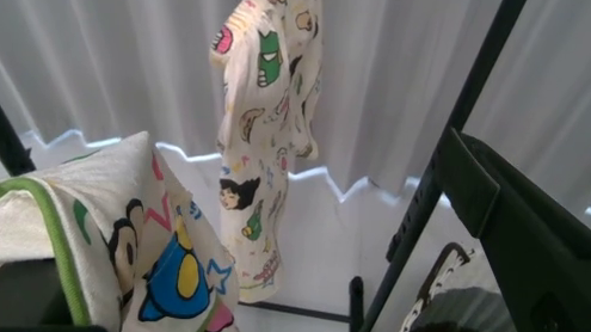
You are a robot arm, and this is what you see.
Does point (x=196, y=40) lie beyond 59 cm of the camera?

Yes

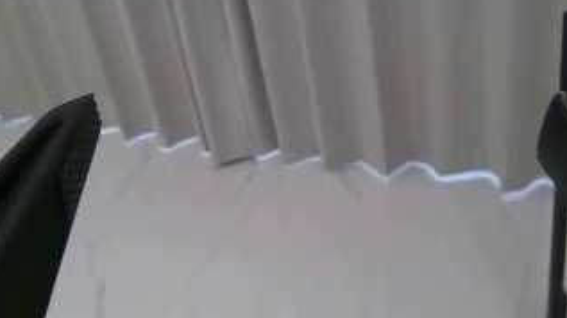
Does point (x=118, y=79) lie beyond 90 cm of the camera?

Yes

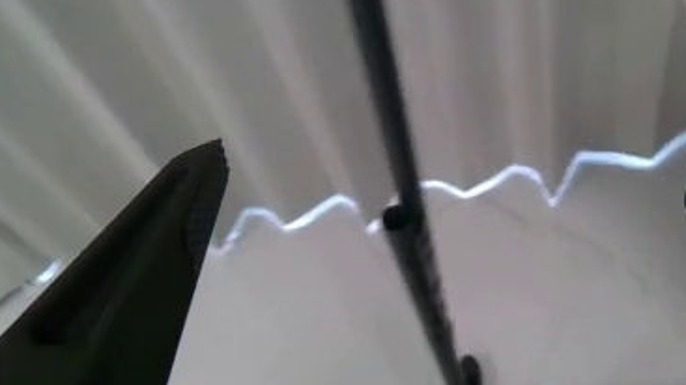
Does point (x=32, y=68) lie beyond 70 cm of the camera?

Yes

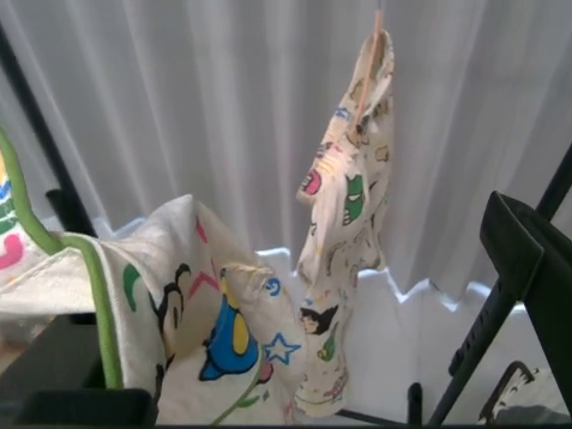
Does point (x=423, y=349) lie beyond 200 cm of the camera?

No

